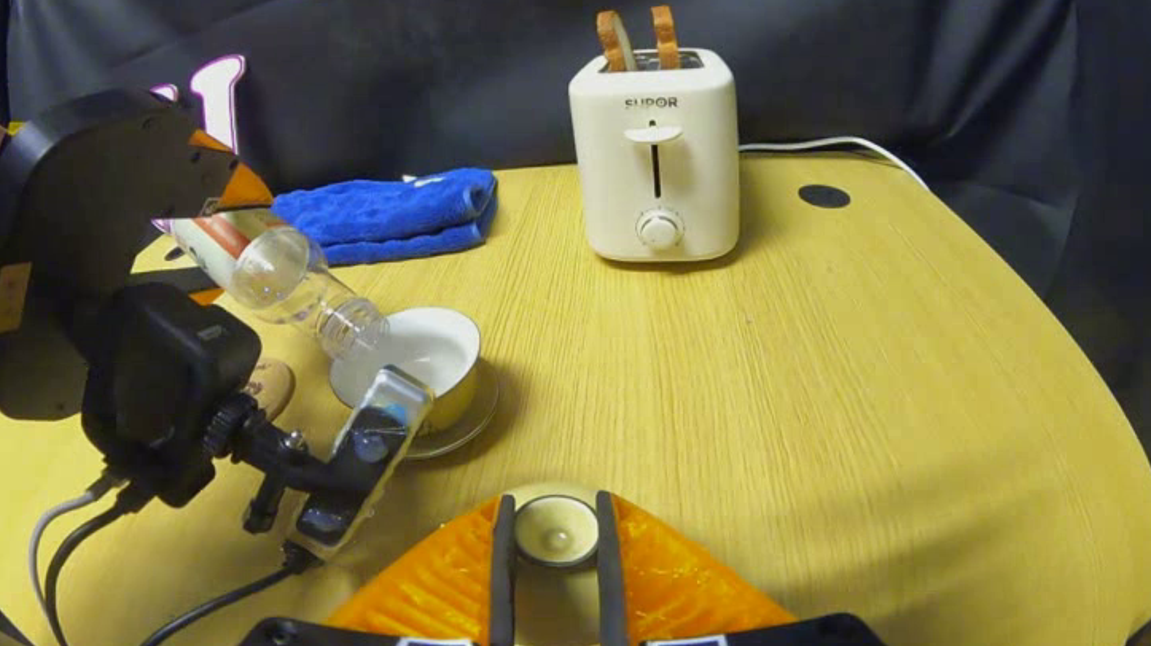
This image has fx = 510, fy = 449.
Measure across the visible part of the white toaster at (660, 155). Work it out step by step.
Real size ≈ 12.1 cm
Edge pixels: (577, 160), (738, 151)
Size in the image = √((738 − 577)² + (160 − 151)²) = 161 px
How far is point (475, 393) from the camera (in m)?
0.280
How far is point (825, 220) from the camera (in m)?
0.442
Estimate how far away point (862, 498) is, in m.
0.202
